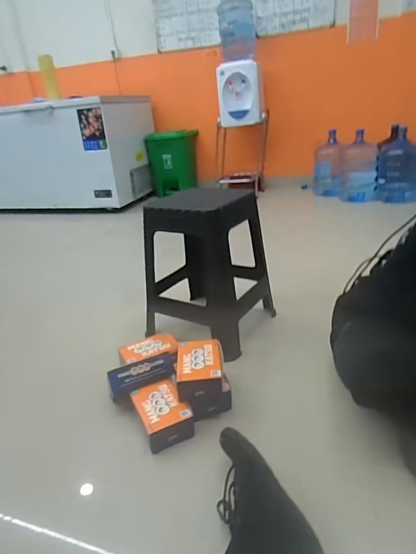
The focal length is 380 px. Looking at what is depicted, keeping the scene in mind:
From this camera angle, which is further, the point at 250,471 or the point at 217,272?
the point at 217,272

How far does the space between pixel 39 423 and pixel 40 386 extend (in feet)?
0.619

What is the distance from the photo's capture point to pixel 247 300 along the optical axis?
4.266 ft

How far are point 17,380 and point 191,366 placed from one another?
4.475ft

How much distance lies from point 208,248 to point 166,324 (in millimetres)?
350

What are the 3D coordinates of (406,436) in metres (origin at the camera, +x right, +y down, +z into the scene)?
(0.426, 0.342, 0.819)

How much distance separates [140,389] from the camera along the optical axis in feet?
3.345

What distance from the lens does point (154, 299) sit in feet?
4.315

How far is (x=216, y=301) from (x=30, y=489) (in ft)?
4.934

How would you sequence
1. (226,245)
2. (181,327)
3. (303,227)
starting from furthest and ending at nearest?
(303,227) → (181,327) → (226,245)

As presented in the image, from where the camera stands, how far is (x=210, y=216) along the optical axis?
3.566 ft

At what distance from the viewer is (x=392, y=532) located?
2.356 feet

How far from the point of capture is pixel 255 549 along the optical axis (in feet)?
2.091

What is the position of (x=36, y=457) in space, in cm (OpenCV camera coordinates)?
(-92.0, 97.0, 204.5)

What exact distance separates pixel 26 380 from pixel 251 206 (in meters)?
1.513

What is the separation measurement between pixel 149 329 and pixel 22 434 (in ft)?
3.767

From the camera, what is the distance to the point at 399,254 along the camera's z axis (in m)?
0.898

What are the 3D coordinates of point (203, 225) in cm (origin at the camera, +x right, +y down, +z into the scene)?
(-1.2, -14.7, 109.1)

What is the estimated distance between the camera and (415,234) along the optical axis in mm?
850

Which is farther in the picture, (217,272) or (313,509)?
(217,272)

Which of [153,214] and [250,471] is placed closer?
[250,471]

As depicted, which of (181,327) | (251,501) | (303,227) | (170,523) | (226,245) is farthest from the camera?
(303,227)

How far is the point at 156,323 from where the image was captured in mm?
1327
